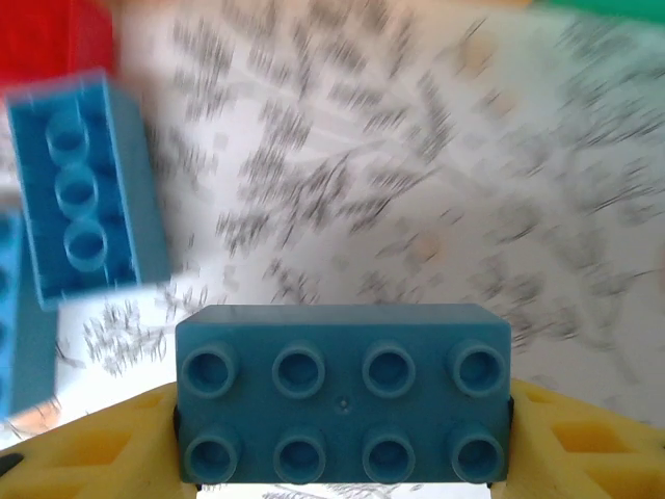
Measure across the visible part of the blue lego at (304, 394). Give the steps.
Real size ≈ 6.4 cm
Edge pixels: (178, 395), (508, 393)
Apparent size = √((508 - 178)² + (395 - 393)²) = 330 px
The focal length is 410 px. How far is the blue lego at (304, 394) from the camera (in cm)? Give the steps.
Depth = focal length × real size / apparent size = 410 × 6.4 / 330 = 8.0 cm
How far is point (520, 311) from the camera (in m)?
0.13
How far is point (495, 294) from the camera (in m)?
0.13
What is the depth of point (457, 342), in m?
0.08
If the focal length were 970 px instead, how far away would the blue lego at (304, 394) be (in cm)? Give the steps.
Depth = focal length × real size / apparent size = 970 × 6.4 / 330 = 18.8 cm
